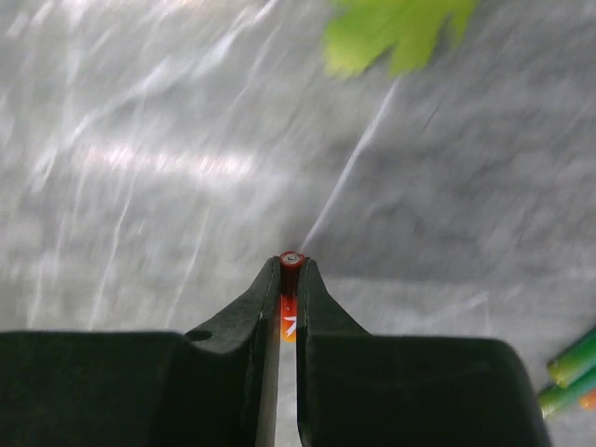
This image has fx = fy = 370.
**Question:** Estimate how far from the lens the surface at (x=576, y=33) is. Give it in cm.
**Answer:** 11.6 cm

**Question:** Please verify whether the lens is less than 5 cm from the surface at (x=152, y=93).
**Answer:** no

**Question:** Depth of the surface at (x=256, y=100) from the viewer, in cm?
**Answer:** 13.1 cm

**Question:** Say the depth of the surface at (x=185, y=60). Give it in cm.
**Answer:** 12.6 cm

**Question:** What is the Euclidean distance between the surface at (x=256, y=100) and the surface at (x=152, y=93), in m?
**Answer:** 0.038 m

